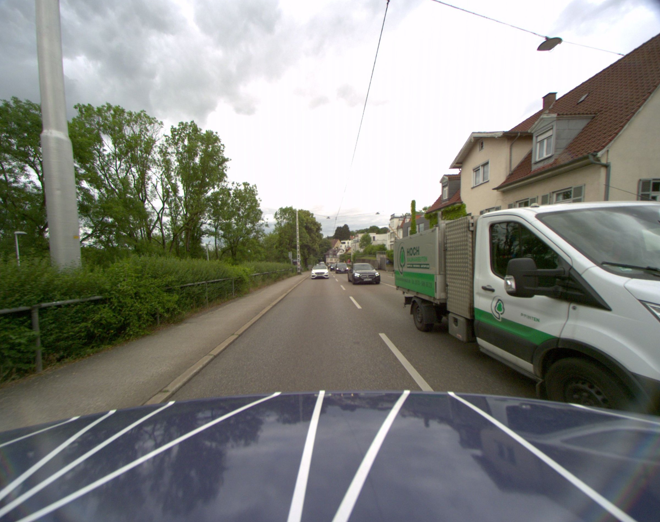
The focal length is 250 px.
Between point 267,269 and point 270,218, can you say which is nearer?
point 267,269

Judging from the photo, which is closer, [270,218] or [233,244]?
[233,244]

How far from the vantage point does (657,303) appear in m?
2.37

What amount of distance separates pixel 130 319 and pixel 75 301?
106cm

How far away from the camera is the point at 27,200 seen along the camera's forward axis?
64.3ft

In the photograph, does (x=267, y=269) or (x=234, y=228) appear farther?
(x=234, y=228)

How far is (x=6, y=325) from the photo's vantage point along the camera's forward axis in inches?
117

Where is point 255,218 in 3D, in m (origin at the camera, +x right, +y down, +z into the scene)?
(-13.57, -7.61, 44.73)

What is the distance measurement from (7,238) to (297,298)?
1053 inches

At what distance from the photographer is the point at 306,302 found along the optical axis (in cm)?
1086

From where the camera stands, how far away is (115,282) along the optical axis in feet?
15.6

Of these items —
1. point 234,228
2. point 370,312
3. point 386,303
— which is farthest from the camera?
point 234,228

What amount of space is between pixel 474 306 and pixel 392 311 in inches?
204

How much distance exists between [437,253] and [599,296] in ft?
6.97

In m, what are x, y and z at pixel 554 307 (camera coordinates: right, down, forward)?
(2.15, 0.45, 2.48)

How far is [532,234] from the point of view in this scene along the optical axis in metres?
3.56

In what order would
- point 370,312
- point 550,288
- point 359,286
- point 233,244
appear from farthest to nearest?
1. point 233,244
2. point 359,286
3. point 370,312
4. point 550,288

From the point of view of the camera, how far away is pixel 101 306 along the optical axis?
427 cm

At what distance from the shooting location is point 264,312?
27.0 ft

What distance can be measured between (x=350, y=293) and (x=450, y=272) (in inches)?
366

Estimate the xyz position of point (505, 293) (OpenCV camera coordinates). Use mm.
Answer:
(1973, 364, 2887)

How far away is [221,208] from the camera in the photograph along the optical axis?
36613 mm

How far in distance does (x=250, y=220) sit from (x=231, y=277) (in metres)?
36.9
